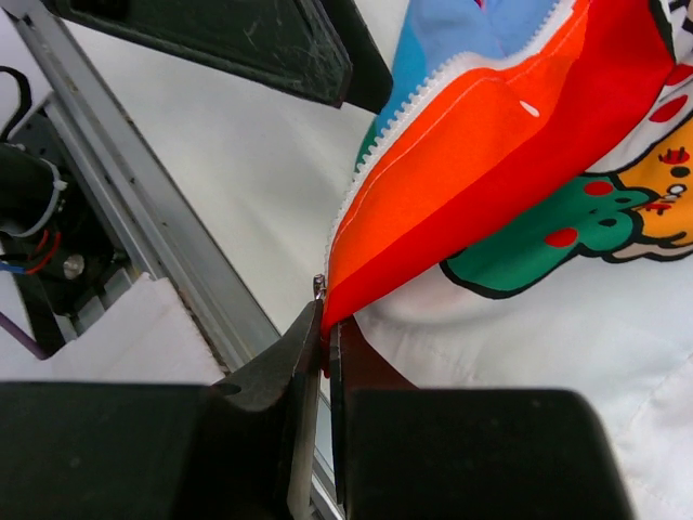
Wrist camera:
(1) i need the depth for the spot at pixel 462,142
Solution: Approximately 133 millimetres
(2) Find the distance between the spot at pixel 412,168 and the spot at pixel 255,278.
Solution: Approximately 157 millimetres
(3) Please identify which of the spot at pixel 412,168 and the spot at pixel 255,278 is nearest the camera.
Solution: The spot at pixel 412,168
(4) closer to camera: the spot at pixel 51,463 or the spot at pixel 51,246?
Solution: The spot at pixel 51,463
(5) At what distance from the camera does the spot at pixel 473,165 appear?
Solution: Approximately 132 millimetres
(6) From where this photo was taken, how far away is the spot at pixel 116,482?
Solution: Approximately 29 millimetres
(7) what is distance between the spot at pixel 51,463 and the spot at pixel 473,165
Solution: Approximately 127 millimetres
